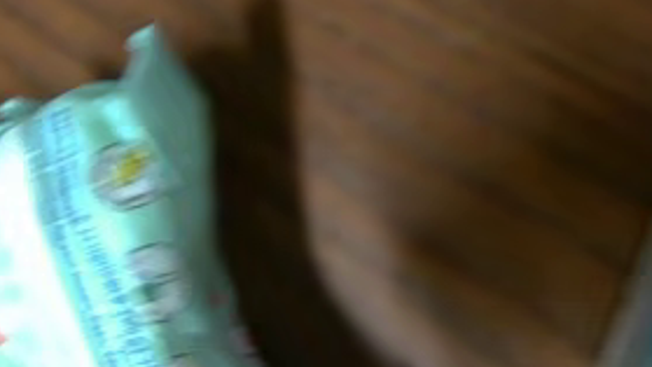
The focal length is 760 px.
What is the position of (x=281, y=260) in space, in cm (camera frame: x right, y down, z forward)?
(-0.9, 1.6, 15.5)

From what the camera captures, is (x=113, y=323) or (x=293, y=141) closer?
(x=113, y=323)

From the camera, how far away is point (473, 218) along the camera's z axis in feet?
0.49

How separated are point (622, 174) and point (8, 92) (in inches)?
5.07

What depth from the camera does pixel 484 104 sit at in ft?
0.49

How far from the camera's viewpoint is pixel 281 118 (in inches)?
6.14

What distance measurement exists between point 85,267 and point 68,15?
0.07 m

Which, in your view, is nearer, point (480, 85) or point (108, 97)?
point (108, 97)

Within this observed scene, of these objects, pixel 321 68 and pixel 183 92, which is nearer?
pixel 183 92

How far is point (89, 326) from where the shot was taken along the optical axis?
12.2 cm

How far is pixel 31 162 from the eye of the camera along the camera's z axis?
0.408ft

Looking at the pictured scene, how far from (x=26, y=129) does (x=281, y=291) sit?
2.30 inches

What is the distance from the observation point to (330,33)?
154 millimetres

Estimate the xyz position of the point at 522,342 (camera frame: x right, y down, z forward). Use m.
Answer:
(0.038, 0.031, 0.146)

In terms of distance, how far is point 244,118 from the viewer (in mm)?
157

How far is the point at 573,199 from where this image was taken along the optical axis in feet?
0.48

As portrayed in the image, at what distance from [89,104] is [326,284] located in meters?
0.06

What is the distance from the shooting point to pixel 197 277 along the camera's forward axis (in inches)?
4.91

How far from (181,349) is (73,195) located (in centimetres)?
3.0

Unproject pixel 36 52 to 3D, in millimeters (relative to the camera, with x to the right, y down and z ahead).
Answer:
(-62, -28, 166)
